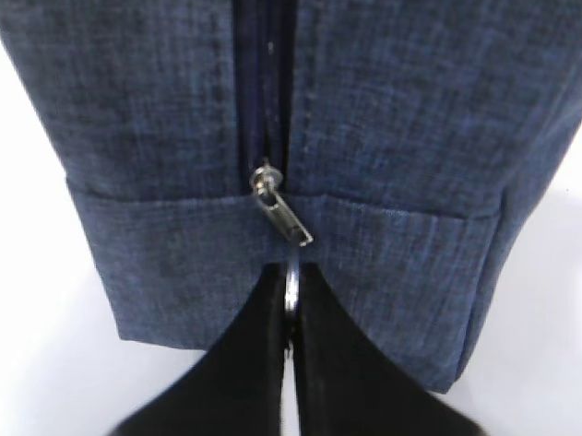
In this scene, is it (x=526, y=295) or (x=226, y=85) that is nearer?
(x=226, y=85)

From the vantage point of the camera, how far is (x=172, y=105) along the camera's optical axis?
8.9cm

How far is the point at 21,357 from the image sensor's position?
0.202 m

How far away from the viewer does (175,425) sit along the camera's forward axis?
0.059m

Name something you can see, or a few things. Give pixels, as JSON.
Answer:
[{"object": "zipper slider", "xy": [273, 194]}]

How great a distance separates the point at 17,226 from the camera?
253mm

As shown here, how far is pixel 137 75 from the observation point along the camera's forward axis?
8.5cm

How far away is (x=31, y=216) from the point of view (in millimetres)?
255

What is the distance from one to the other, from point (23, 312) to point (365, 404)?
205mm

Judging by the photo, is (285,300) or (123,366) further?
(123,366)

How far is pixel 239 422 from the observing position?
59 millimetres

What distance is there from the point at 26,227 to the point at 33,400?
0.102m

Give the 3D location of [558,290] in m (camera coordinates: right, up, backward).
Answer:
(0.093, -0.025, -0.160)

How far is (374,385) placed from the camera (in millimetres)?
69

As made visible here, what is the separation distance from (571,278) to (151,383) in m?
0.159

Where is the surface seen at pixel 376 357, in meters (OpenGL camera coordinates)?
(0.015, -0.024, -0.078)

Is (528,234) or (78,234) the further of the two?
(78,234)

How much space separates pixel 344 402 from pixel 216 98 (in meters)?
0.059
